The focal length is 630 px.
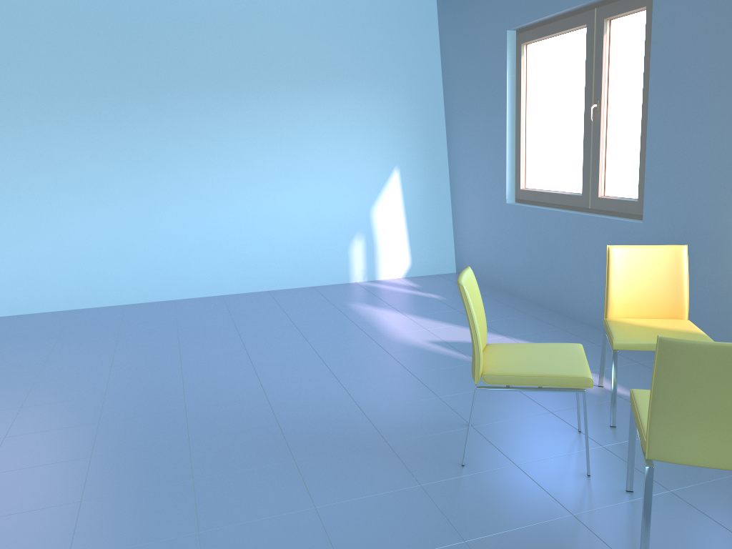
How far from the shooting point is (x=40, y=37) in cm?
478

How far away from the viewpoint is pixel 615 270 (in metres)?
2.92

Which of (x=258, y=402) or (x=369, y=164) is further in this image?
(x=369, y=164)

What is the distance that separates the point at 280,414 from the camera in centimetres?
293

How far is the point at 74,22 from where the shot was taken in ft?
15.9

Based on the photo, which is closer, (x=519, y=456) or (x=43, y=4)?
(x=519, y=456)

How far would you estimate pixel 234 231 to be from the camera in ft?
17.4

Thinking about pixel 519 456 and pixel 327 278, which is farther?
pixel 327 278

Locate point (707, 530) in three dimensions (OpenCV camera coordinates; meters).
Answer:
(1.05, 0.79, 1.95)

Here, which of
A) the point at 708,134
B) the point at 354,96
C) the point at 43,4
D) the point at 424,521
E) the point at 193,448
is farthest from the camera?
the point at 354,96

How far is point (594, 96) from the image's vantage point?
388cm

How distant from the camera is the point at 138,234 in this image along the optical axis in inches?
202

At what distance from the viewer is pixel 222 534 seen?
6.69 feet

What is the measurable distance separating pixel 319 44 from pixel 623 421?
13.2ft

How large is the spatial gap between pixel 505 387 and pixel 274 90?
3.81 m

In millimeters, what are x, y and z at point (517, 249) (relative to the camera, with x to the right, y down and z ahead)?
(1149, -193, 4818)

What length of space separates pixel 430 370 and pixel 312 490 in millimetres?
1289

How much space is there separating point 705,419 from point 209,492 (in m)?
1.64

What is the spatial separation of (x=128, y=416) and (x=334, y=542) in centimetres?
145

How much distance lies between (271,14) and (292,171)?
4.26 ft

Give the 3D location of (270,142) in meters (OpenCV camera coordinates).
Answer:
(-0.80, -1.11, 5.33)

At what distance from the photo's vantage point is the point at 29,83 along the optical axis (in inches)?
188

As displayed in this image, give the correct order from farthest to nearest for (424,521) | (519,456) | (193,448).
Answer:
(193,448) > (519,456) > (424,521)
